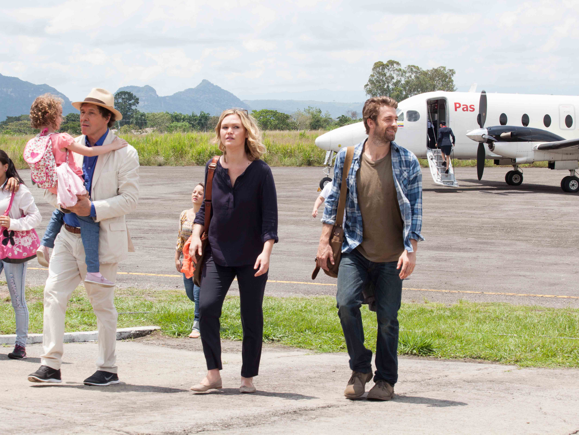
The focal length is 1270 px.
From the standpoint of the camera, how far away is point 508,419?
7.95 meters

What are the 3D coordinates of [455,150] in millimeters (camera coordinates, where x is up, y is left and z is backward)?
(2861, -7035, -54070)

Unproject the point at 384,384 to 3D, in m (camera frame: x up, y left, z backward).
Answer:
(-1.20, -0.68, -9.14)

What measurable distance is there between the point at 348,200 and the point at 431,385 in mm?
1834

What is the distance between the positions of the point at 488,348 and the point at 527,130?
132ft

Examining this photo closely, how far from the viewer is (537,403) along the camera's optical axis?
348 inches

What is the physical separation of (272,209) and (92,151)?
4.63ft

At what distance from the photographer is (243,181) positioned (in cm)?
919

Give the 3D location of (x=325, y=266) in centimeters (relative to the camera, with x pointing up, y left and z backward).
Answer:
(-36, -27, -929)

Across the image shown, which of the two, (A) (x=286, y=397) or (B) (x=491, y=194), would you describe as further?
(B) (x=491, y=194)

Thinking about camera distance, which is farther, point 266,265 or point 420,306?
point 420,306

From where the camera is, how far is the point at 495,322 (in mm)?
14919

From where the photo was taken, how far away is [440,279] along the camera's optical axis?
21.2 meters

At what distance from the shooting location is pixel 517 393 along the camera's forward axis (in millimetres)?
9415

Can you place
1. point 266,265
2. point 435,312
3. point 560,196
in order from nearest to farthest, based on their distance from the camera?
point 266,265, point 435,312, point 560,196

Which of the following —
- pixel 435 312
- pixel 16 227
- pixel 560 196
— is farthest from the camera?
pixel 560 196

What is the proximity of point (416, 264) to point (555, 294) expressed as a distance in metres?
5.24

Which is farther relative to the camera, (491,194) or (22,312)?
(491,194)

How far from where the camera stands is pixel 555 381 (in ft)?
33.9

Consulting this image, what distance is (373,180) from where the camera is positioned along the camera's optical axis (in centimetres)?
906

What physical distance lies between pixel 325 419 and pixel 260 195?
78.9 inches

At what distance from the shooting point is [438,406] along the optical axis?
858 centimetres

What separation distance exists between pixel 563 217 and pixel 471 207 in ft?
15.6
